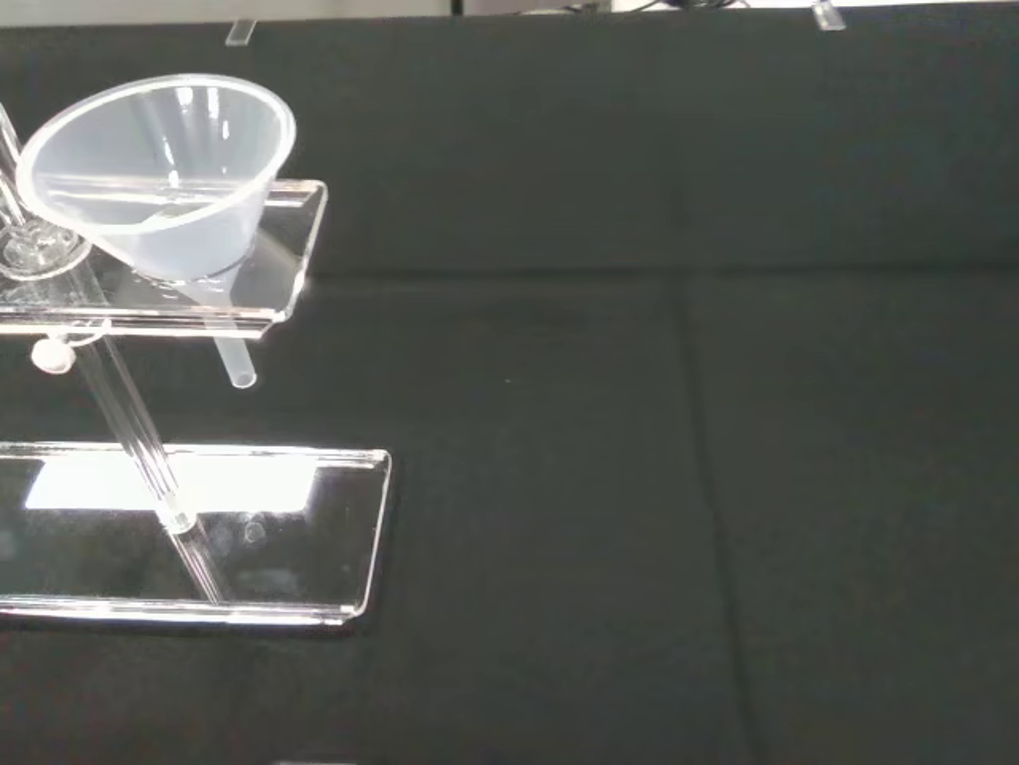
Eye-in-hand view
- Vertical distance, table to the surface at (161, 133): 8.3 inches.
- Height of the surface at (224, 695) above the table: 0.0 inches.
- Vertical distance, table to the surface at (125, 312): 7.2 inches.
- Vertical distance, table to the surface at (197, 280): 7.3 inches.
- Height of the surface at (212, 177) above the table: 7.9 inches.
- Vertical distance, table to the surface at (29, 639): 0.0 inches.
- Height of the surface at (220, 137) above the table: 8.3 inches.
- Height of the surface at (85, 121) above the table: 8.7 inches.
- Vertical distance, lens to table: 16.0 inches.
